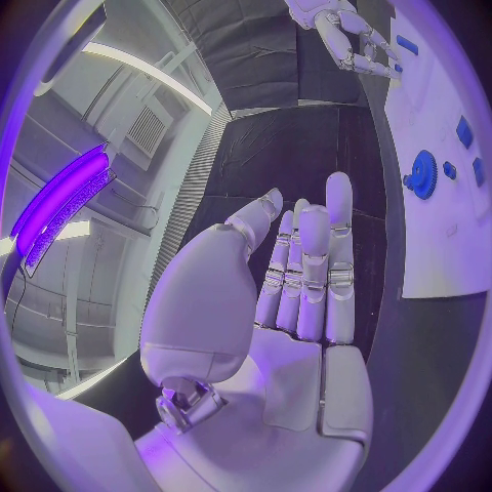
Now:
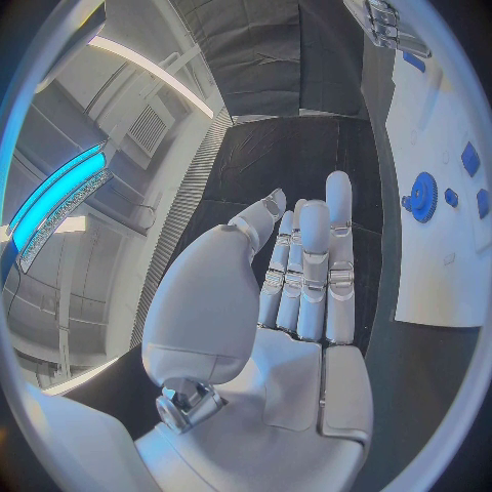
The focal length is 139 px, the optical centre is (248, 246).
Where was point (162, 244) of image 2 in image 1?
[166, 243]
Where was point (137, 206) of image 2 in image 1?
[140, 207]
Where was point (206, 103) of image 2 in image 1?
[204, 99]
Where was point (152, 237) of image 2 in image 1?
[156, 237]
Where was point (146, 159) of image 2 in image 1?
[146, 160]
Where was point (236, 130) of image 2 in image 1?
[235, 125]
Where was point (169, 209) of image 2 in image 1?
[172, 208]
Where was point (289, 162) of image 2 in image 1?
[290, 153]
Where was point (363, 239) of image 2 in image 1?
[367, 226]
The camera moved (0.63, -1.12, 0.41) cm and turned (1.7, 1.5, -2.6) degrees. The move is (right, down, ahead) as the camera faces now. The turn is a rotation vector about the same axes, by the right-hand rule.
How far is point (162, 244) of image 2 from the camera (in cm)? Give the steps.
In image 1: (166, 243)
Lens distortion: too large to triangulate
Depth by eye: about 128.7 cm
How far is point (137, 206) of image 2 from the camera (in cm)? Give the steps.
In image 1: (140, 207)
Lens distortion: too large to triangulate
Depth by eye: about 170.6 cm
